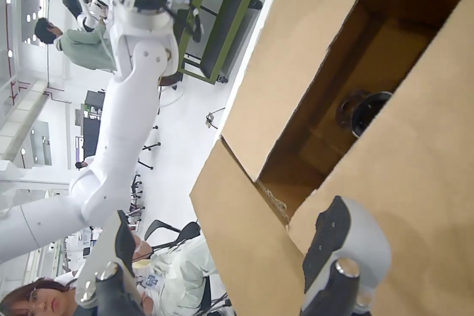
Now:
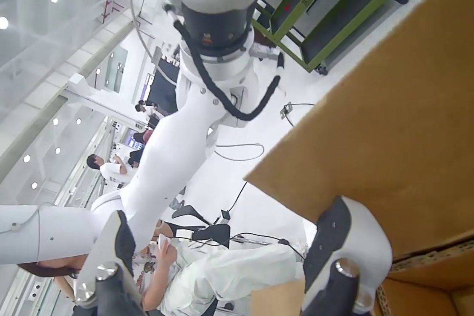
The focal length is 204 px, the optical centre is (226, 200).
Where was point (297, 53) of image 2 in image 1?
[199, 73]
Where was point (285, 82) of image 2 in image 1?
[201, 99]
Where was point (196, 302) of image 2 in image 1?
[189, 288]
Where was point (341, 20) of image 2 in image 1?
[220, 36]
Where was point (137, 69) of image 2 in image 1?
[63, 136]
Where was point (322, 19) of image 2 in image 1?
[207, 41]
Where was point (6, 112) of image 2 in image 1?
out of view
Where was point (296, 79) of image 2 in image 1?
[208, 93]
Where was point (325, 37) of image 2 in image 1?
[214, 53]
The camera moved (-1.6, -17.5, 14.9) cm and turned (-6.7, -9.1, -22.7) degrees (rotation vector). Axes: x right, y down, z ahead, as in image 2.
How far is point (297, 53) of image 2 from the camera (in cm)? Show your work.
In image 1: (199, 73)
Lens distortion: too large to triangulate
Depth by eye: about 141.1 cm
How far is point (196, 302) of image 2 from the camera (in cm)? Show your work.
In image 1: (189, 288)
Lens distortion: small
Without the rotation = (189, 288) rotated by (6.7, 9.1, 22.7) degrees = (197, 246)
Disparity in y = 246 - 302 = -56 px
Pixels from centre = 246 - 200 = 46 px
Depth = (focal length * move down - pixels from centre * move ahead) / disparity = (204 * (-17.5) - 46 * 14.9) / (-56) = (-3570 - 685.4) / (-56) = -4255.4 / (-56) = 76.0 cm
